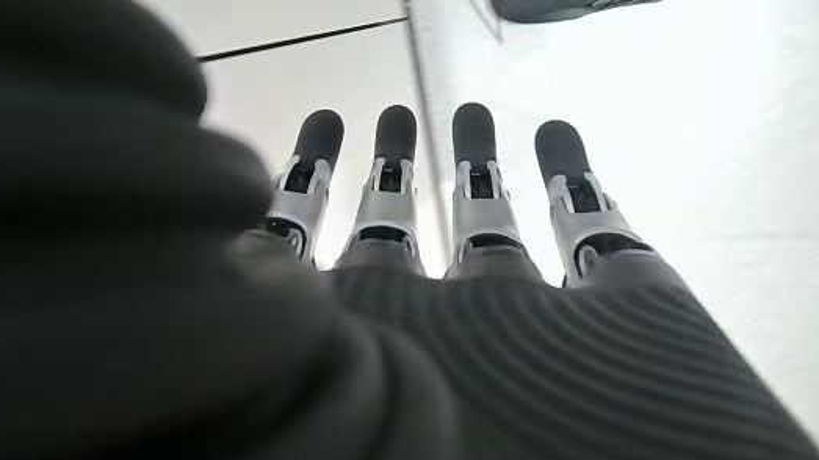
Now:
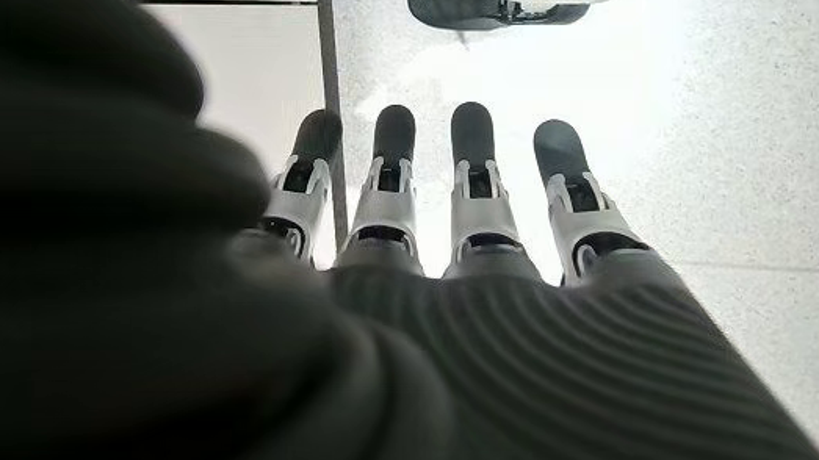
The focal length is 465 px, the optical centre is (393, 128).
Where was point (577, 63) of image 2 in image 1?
[672, 40]
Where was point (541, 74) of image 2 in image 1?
[634, 56]
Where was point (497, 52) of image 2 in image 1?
[584, 40]
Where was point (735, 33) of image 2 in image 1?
out of view
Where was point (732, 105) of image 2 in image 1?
out of view
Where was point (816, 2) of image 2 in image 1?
out of view
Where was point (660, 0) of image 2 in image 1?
out of view
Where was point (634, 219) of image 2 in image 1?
[754, 194]
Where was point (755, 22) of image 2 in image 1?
out of view
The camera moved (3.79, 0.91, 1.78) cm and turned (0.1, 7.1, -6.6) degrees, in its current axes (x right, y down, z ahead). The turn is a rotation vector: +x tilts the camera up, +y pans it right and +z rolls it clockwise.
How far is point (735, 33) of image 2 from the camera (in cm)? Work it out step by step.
Match in image 1: out of view, so can't triangulate
Depth: about 44.8 cm
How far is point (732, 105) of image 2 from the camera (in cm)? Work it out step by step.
Match in image 1: out of view, so can't triangulate
Depth: about 46.1 cm
